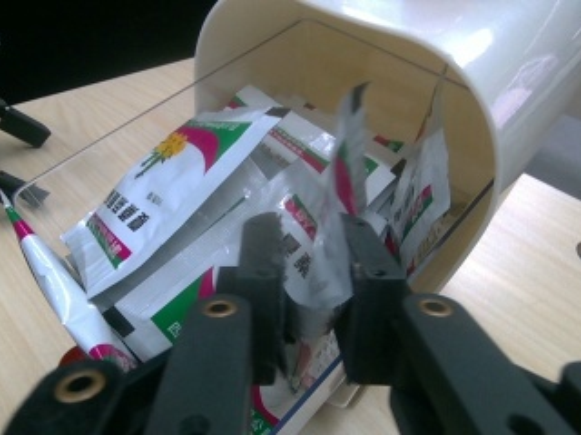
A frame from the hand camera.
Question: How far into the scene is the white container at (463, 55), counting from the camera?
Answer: Its depth is about 10.4 cm.

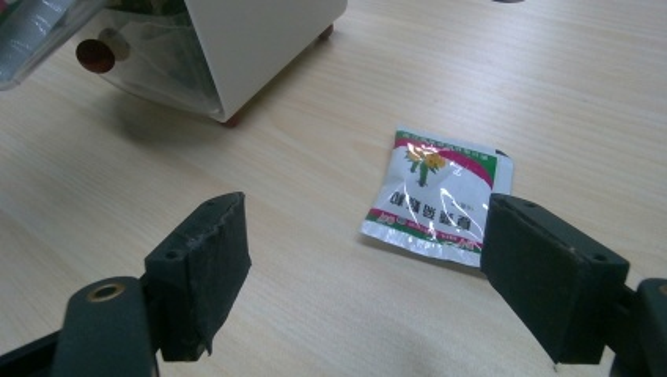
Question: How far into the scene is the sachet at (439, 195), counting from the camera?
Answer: Its depth is about 17.8 cm.

